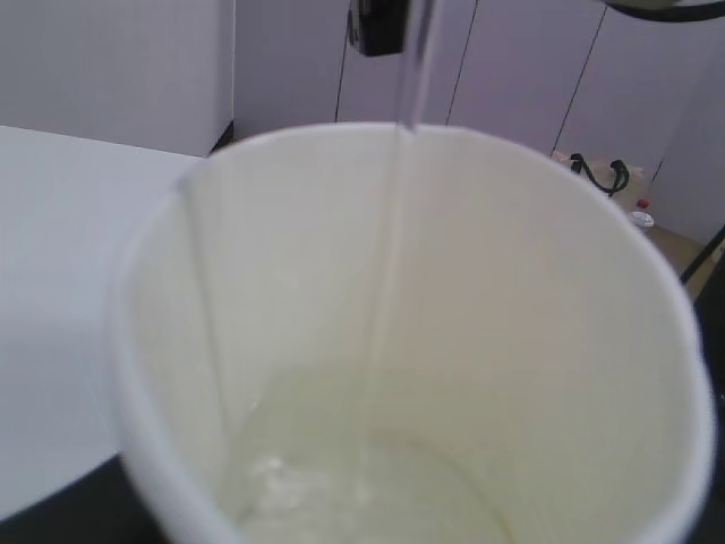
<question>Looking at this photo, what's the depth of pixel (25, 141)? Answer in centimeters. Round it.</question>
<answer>Around 43 centimeters.</answer>
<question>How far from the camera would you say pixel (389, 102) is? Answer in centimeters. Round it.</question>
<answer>Pixel (389, 102) sits about 177 centimeters away.</answer>
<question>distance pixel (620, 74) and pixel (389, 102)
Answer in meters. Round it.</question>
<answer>Roughly 0.75 meters.</answer>
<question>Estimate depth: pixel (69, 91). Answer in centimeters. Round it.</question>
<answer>Approximately 80 centimeters.</answer>
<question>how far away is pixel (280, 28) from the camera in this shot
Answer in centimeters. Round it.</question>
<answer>Around 159 centimeters.</answer>
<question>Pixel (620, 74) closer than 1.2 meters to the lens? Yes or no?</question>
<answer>no</answer>
